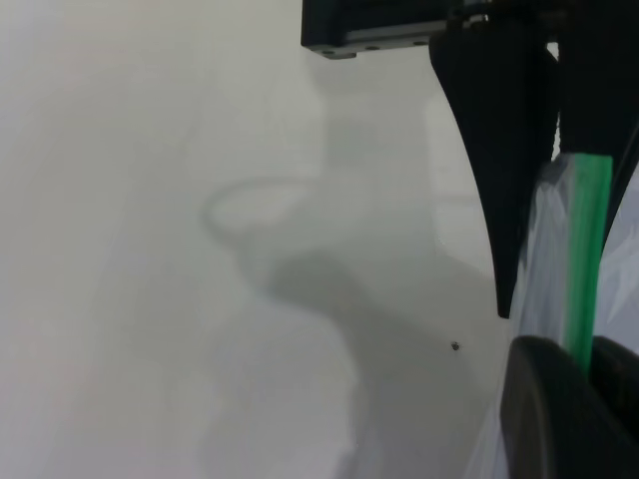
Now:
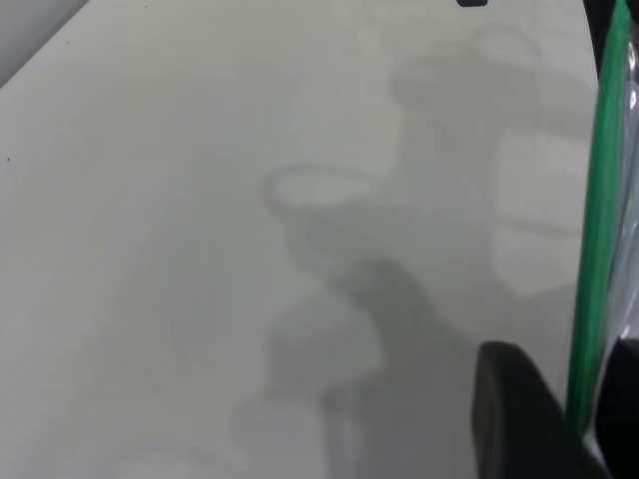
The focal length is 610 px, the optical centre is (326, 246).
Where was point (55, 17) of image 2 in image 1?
out of view
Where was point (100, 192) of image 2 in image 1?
[25, 200]
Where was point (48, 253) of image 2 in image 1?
out of view
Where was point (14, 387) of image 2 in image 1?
out of view
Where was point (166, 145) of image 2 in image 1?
[83, 140]
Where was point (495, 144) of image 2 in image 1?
[409, 87]
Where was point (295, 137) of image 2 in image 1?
[210, 111]
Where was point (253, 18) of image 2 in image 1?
out of view
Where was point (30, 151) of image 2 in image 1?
out of view
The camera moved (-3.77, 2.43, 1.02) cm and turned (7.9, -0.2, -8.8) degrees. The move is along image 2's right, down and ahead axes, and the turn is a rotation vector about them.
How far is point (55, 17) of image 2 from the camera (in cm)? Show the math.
Same point in image 1: out of view, so can't triangulate
Estimated depth: about 38.2 cm
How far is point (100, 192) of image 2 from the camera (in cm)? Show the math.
Same point in image 1: (25, 200)
Lens distortion: small
Corrected for the turn = (25, 200) rotated by (-7.9, 0.2, 8.8) degrees = (34, 239)
Shift in x = 34 - 100 = -66 px
Pixels from centre = 34 - 326 = -292 px
Depth = (focal length * move right - pixels from centre * move ahead) / shift = (610 * (-3.77) - (-292) * 1.02) / (-66) = (-2299.7 - (-297.84)) / (-66) = -2001.86 / (-66) = 30.3 cm
